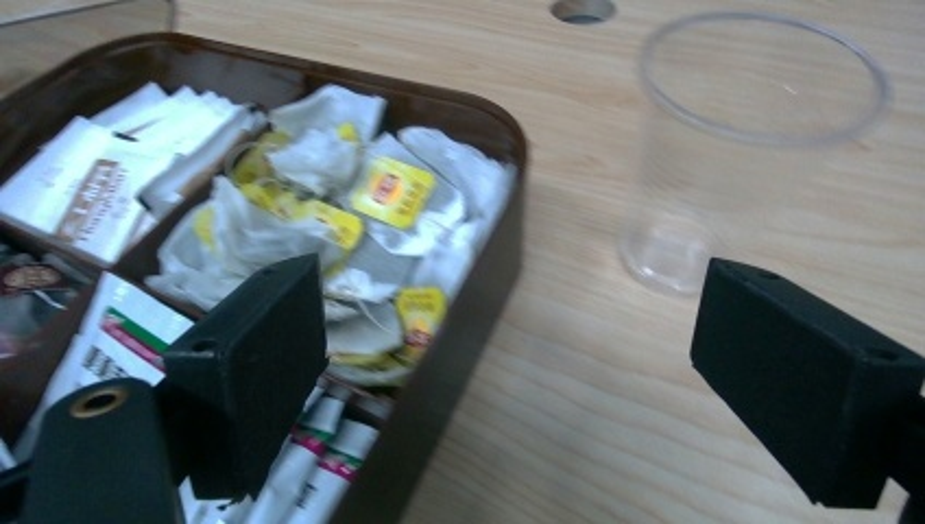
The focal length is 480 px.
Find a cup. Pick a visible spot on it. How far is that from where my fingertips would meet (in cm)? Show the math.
Where the fingertips would meet: at (499, 289), depth: about 11.2 cm
Cup: at (766, 90), depth: about 16.4 cm
Ahead = object depth - fingertip depth = 16.4 - 11.2 = 5.2 cm
Right of the fingertips: about 9.8 cm
Down from the fingertips: about -6.6 cm
Total distance = sqrt(ahead^2 + right^2 + down^2) = sqrt(5.2^2 + 9.8^2 + (-6.6)^2) = 12.9 cm
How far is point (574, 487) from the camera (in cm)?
16.3
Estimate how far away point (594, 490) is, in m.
0.16
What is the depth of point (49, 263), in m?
0.19
